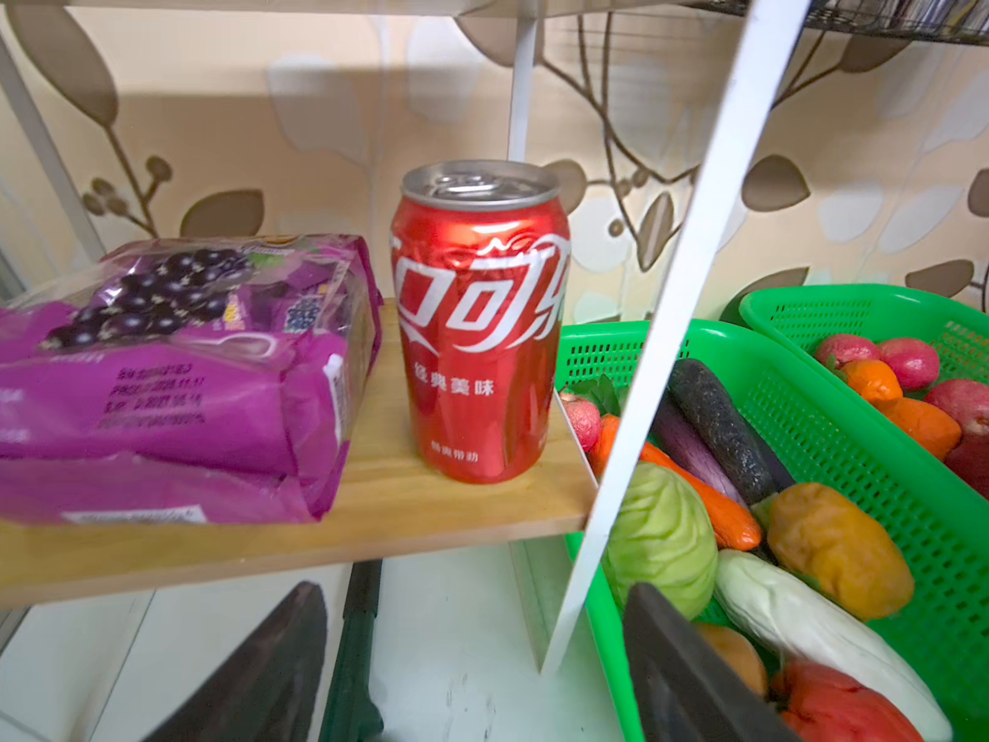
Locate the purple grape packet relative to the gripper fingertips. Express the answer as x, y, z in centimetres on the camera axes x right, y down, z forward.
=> (-10.3, -4.5, 4.1)
